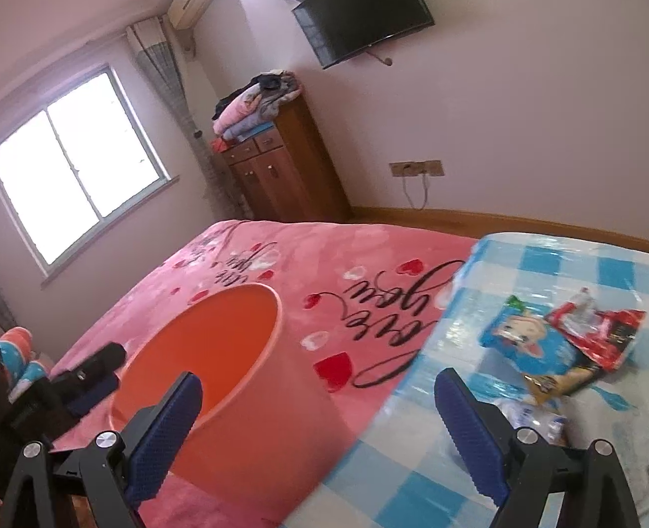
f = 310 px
distance from camera to the bin at 263,434? Answer in a sentence. -> The camera is separated from the bin at 263,434 by 20.1 centimeters.
Find the depth of the blue cartoon snack bag at 522,343. Answer in a sentence. -> Seen from the camera, the blue cartoon snack bag at 522,343 lies at a depth of 22.9 centimeters.
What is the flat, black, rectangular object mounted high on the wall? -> A television
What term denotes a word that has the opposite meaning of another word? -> An antonym
What distance is there between the spot at 448,357 and the spot at 492,263? Answer in a sentence. -> Measured point to point, the spot at 448,357 and the spot at 492,263 are 16.3 centimeters apart.
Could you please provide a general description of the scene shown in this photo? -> The photo shows a bedroom with a bed covered in a pink, heart-patterned cover, on which an open orange container rests. To the right, several snack packages lie on a blue and white checked surface, and black gripper jaws are visible in the foreground. A window, a wooden cabinet with folded fabrics on top, and a wall-mounted screen appear in the background.
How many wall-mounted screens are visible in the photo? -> There is one wall-mounted screen visible.
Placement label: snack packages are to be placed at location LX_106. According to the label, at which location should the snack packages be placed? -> The snack packages should be placed at location LX_106.
Quick check: how far is the spot at 469,383 from the blue cartoon snack bag at 522,343? Answer in a sentence. -> Going straight from the spot at 469,383 to the blue cartoon snack bag at 522,343 covers 6.5 centimeters.
